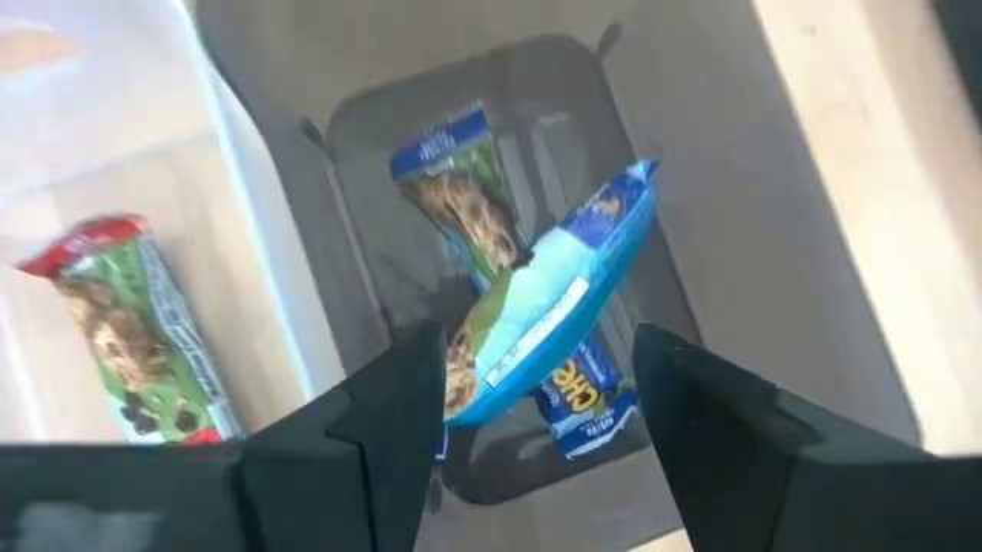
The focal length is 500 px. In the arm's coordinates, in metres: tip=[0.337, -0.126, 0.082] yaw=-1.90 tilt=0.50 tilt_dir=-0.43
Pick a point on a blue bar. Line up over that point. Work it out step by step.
Blue bar: pixel (560, 307)
Going straight down, the gripper lands at: (513, 356)
Gap right in the image ≈ 0.015 m
Gap up in the image ≈ 0.016 m
Image right, in the arm's axes = (cos(yaw), sin(yaw)) = (cos(-1.90), sin(-1.90)) = (-0.323, -0.946)
Image up, in the arm's axes = (-sin(yaw), cos(yaw)) = (0.946, -0.323)
Move = gap right × image right + gap up × image up = 0.015 × (-0.323, -0.946) + 0.016 × (0.946, -0.323) = (0.010, -0.019) m
Goal = tip + move = (0.337, -0.126) + (0.010, -0.019) = (0.347, -0.145) m
Length of the move = √(0.010² + (-0.019)²) = 0.021 m
Lined up already (within 0.02 m)? 0.021 ≥ 0.02, so no
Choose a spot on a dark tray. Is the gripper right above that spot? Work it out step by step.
Dark tray: pixel (674, 200)
Going straight down, the gripper lands at: (513, 356)
Gap right in the image ≈ 0.066 m
Gap up in the image ≈ 0.061 m
Image right, in the arm's axes = (cos(yaw), sin(yaw)) = (cos(-1.90), sin(-1.90)) = (-0.323, -0.946)
Image up, in the arm's axes = (-sin(yaw), cos(yaw)) = (0.946, -0.323)
Move = gap right × image right + gap up × image up = 0.066 × (-0.323, -0.946) + 0.061 × (0.946, -0.323) = (0.036, -0.082) m
Goal = tip + move = (0.337, -0.126) + (0.036, -0.082) = (0.373, -0.208) m
Length of the move = √(0.036² + (-0.082)²) = 0.090 m
Lined up (within 0.02 m)? 0.090 ≥ 0.02, so no
